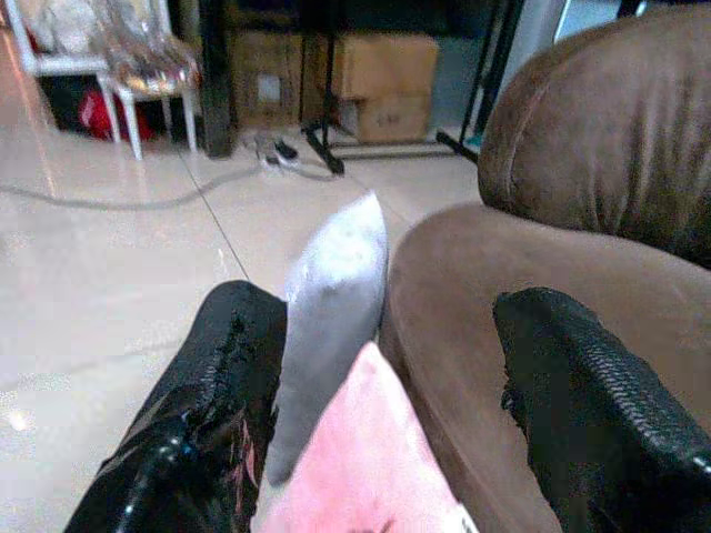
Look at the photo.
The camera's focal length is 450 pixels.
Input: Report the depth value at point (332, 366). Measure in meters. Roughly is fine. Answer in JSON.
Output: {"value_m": 0.61}
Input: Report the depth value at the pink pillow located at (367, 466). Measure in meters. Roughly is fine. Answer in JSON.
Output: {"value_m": 0.38}
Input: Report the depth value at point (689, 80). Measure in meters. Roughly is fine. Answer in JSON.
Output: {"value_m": 0.63}
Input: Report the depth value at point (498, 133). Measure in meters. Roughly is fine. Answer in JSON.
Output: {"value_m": 0.70}
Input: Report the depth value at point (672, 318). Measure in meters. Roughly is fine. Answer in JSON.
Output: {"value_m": 0.49}
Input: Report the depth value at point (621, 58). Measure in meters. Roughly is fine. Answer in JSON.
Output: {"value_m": 0.64}
